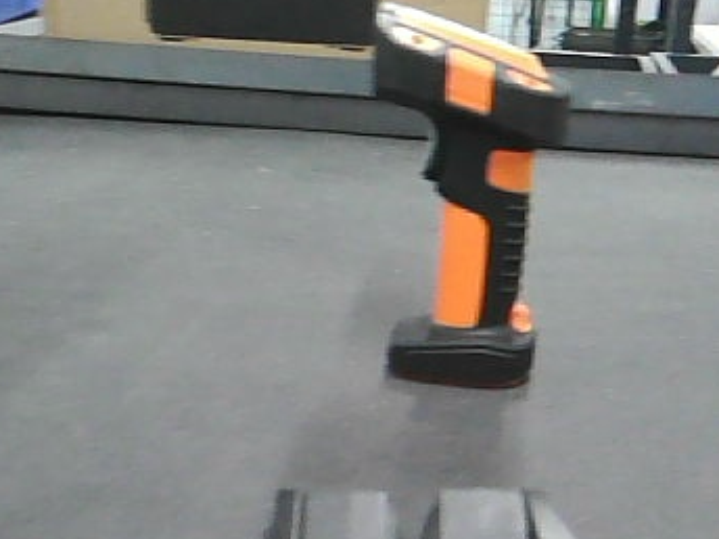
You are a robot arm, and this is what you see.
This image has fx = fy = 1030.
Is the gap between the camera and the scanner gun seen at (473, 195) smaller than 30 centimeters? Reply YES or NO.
NO
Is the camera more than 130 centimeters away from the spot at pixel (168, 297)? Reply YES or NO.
NO
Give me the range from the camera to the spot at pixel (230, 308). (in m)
approx. 0.620 meters
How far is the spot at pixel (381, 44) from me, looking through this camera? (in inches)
approx. 17.2 inches
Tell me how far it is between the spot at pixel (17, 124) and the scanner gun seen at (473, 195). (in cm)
approx. 79.9 centimeters
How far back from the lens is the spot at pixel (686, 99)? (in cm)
approx. 97.6 centimeters
